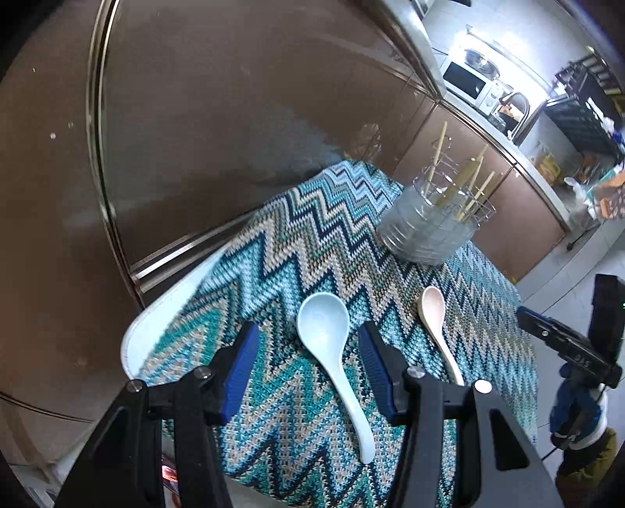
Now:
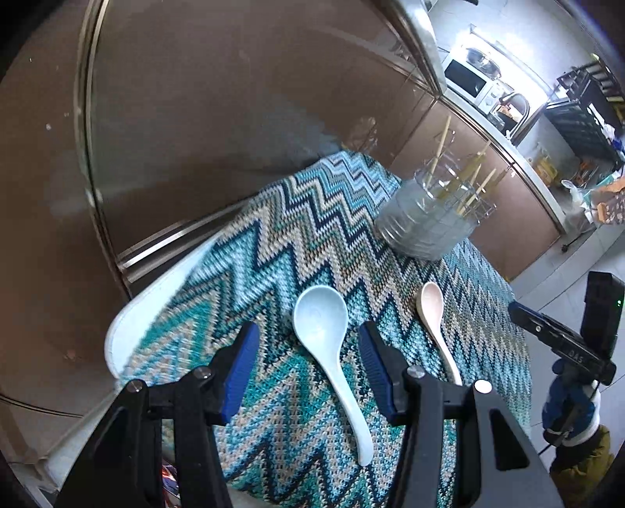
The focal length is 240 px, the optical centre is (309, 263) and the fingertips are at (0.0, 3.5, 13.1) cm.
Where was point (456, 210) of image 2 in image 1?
[456, 215]
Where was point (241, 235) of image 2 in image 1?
[248, 246]
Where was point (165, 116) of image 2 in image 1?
[172, 133]
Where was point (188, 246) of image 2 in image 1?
[198, 257]
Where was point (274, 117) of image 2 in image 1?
[276, 131]
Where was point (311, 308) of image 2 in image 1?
[315, 313]
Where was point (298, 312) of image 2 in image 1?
[302, 317]
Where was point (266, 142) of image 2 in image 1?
[270, 154]
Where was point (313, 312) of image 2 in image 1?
[316, 317]
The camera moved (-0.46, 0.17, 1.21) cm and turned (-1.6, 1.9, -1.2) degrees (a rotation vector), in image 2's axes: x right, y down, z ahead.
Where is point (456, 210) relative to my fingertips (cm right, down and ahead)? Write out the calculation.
Same point in image 1: (456, 215)
Lens distortion: too large to triangulate
Estimated depth: about 24.8 cm
Right of the camera: about 18.0 cm
Down from the camera: about -6.4 cm
From the fingertips = (right, down, depth) - fingertips = (18.0, -6.4, 24.8) - (0.0, 3.5, 13.1) = (18.0, -9.9, 11.7) cm
Is that point where the fingertips would close? no
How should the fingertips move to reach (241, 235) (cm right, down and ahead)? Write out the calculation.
Same point in image 1: (248, 246)
Lens distortion: small
Without the rotation = (248, 246) rotated by (1.6, -1.9, 1.2) degrees = (240, 238)
Disparity in y = 238 - 235 = 3 px, too small to triangulate
Estimated depth: about 20.8 cm
Right of the camera: about -6.1 cm
Down from the camera: about -2.5 cm
From the fingertips = (right, down, depth) - fingertips = (-6.1, -2.5, 20.8) - (0.0, 3.5, 13.1) = (-6.1, -6.0, 7.7) cm
Is that point where the fingertips would close? no
